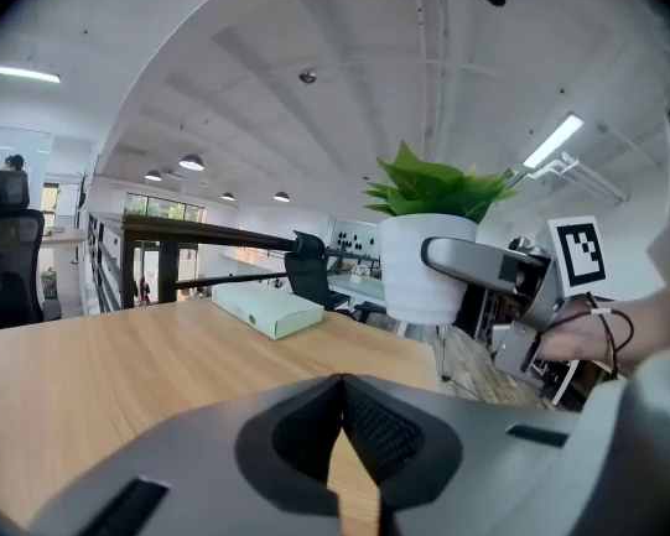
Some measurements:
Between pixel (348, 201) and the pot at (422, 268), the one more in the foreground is the pot at (422, 268).
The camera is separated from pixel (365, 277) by 2.07 meters.
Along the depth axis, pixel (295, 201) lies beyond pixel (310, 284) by 5.07 meters.
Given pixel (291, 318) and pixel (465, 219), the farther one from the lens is pixel (291, 318).
